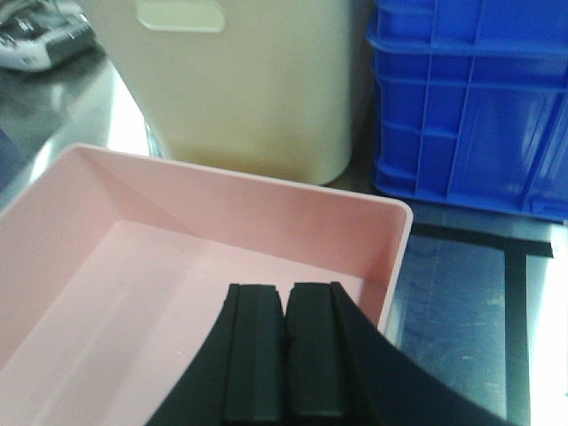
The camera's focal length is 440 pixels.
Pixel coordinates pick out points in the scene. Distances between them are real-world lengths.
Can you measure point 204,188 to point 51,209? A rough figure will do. 14 centimetres
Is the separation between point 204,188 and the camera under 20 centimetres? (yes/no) no
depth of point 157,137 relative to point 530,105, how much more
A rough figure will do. 14 centimetres
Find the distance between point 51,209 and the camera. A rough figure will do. 40 centimetres
